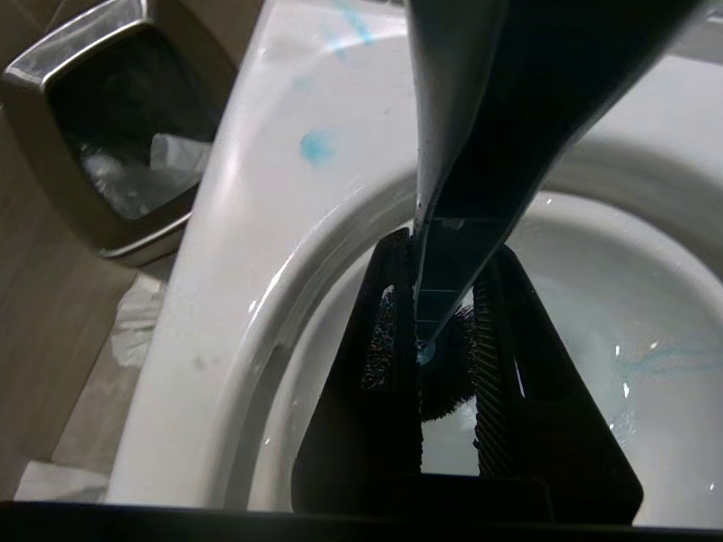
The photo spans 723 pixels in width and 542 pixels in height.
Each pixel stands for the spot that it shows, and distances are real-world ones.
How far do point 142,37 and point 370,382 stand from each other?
1.548 feet

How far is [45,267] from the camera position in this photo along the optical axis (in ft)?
1.86

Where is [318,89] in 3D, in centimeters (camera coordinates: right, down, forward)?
(-2.2, -9.3, 25.0)

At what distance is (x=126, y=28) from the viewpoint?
0.44m

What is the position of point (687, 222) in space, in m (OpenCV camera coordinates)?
(0.179, -0.027, 0.251)

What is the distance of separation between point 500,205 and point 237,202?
192 mm

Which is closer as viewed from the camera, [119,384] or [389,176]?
[389,176]

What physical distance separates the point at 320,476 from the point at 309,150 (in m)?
0.19

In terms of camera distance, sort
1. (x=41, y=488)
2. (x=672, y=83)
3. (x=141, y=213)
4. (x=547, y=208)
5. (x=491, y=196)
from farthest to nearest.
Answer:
1. (x=41, y=488)
2. (x=141, y=213)
3. (x=547, y=208)
4. (x=672, y=83)
5. (x=491, y=196)

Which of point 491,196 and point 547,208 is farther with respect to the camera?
point 547,208

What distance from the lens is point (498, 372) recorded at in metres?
0.09

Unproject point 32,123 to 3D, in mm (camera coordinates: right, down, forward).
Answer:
(-275, -125, 425)

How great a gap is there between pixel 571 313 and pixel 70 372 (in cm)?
61.9

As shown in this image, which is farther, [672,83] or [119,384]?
[119,384]

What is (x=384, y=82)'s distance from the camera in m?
0.25

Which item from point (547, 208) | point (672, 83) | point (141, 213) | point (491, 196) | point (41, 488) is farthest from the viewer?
point (41, 488)

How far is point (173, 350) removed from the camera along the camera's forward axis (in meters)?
0.23

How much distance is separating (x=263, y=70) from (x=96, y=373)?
586 millimetres

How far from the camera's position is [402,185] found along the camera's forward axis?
0.25m

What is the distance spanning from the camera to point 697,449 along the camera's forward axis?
283 mm

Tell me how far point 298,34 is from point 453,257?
21.8 centimetres

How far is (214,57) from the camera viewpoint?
1.385 ft

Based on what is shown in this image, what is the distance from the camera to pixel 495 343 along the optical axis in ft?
0.30
